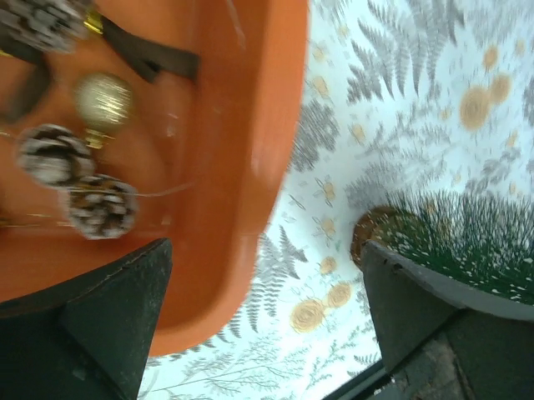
Question: In pixel coordinates with the origin at the top-left and y increasing downward, which has the larger y value: the frosted pine cone at (103, 207) or the gold ball at (104, 97)?
[a] the gold ball
[b] the frosted pine cone
Answer: [b]

Question: Which side edge of the image, right or left, would the frosted pine cone at (103, 207) reach first if pushed sideways along the shortest route out?
[a] right
[b] left
Answer: [b]

Question: To look directly at the frosted pine cone at (103, 207), should a person facing the camera head-on turn right or left?
[a] right
[b] left
Answer: [a]

Question: To crop the gold ball at (104, 97) out of the photo while keeping the frosted pine cone at (103, 207), which edge should you trim from: top or bottom?
[a] bottom
[b] top
Answer: [b]

Question: In a top-bottom mirrored copy of this photo, which side shows the gold ball at (104, 97), right or left?
[a] right
[b] left
Answer: [b]

Question: If someone looks at a mirrored copy of this photo, which side, right or left, should they search for the gold ball at (104, 97)?
[a] right
[b] left
Answer: [a]

